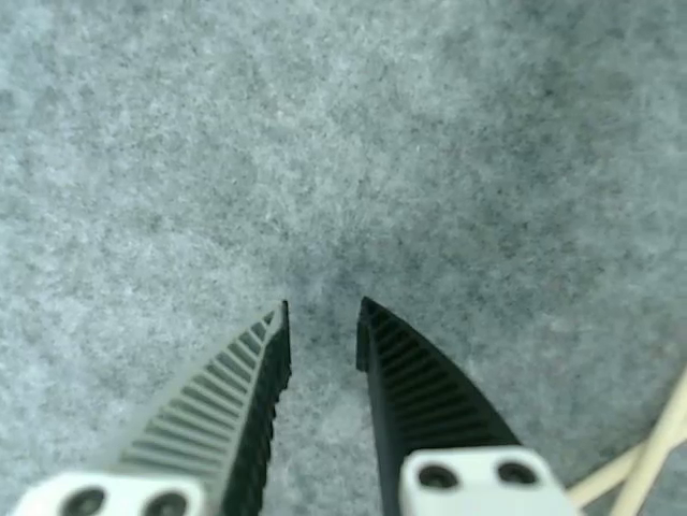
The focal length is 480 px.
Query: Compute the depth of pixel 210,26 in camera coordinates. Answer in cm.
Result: 11.5 cm
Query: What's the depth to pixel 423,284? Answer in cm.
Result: 13.3 cm
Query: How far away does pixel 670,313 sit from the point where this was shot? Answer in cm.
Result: 13.9 cm
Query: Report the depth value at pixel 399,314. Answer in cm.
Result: 13.4 cm
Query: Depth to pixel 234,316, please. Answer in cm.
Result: 13.2 cm
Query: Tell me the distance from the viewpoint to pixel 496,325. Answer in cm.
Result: 13.7 cm
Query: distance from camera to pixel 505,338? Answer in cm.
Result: 13.8 cm
